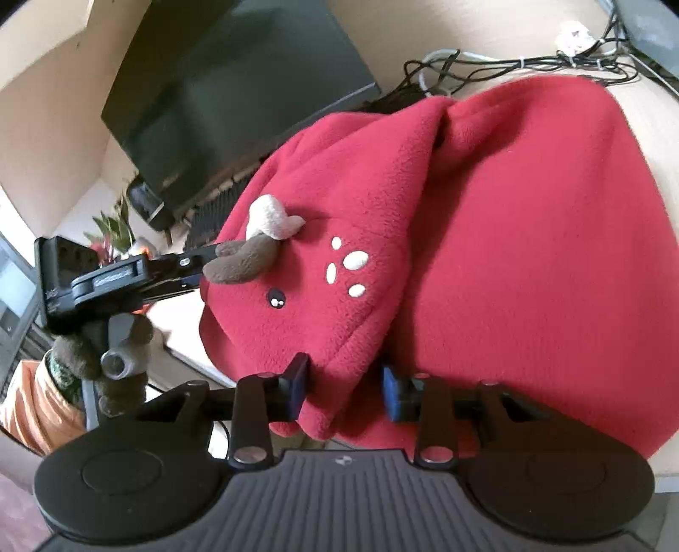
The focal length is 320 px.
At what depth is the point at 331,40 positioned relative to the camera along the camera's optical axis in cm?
34.2

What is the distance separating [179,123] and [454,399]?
774mm

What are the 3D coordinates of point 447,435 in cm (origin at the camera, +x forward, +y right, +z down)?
(6.4, 2.3, 3.2)

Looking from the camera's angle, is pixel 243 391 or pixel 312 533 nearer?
pixel 312 533

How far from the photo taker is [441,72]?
1.471ft

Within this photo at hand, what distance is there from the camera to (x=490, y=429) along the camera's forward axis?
65mm

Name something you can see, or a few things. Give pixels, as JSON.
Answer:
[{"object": "cream ear", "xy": [271, 218]}, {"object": "red fleece garment", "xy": [487, 238]}, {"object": "embroidered eye", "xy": [276, 297]}, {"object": "stuffed antler", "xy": [244, 265]}]

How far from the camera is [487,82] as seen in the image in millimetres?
431

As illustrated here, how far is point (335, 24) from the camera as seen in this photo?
0.322 meters

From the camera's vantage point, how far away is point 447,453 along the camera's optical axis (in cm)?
5.7

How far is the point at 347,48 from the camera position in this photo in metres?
0.347

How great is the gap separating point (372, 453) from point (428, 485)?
0.015 m

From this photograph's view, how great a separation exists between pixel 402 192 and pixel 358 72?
36.2 cm

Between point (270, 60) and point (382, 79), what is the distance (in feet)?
0.807

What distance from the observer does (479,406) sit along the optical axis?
0.079m

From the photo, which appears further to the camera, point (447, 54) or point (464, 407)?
point (447, 54)

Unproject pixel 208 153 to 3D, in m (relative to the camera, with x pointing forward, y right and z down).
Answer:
(0.625, -0.314, -0.324)
